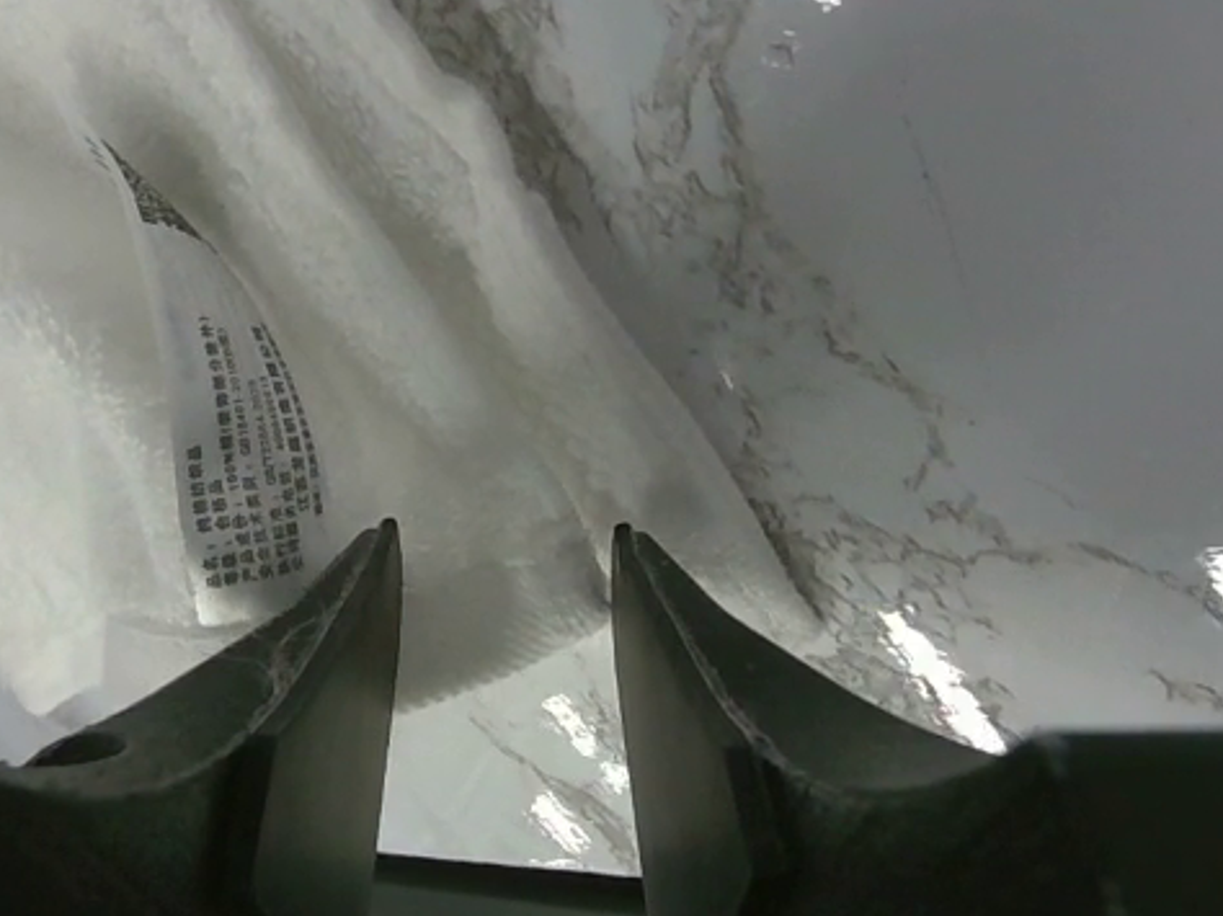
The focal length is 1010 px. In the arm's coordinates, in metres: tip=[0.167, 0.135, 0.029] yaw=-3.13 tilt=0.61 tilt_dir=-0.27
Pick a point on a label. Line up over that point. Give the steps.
Label: at (243, 445)
Where the gripper would land: (541, 505)
Gap right in the picture ~ -0.037 m
Gap up in the picture ~ 0.011 m
Picture right, in the arm's axes = (cos(yaw), sin(yaw)) = (cos(-3.13), sin(-3.13)) = (-1.000, -0.012)
Picture up, in the arm's axes = (-sin(yaw), cos(yaw)) = (0.012, -1.000)
Move = gap right * picture right + gap up * picture up = -0.037 * (-1.000, -0.012) + 0.011 * (0.012, -1.000) = (0.037, -0.011) m
New position = tip + move = (0.167, 0.135) + (0.037, -0.011) = (0.204, 0.124) m
Distance to move = sqrt(0.037**2 + (-0.011)**2) = 0.039 m
Already lined up (within 0.02 m)? 0.039 >= 0.02, so no
